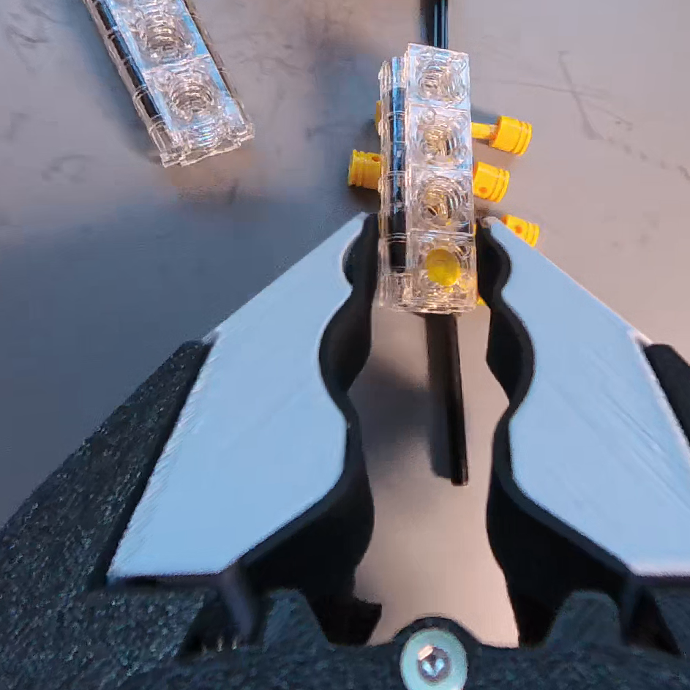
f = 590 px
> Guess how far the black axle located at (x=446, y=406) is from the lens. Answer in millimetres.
157 mm.
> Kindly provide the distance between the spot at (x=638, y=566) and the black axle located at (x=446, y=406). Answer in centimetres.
9.5 cm.
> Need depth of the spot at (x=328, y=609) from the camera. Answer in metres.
0.149 m.
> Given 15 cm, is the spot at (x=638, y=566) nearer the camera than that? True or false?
True.
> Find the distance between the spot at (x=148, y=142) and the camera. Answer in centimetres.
15.6 cm.
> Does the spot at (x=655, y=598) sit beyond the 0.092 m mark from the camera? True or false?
False.
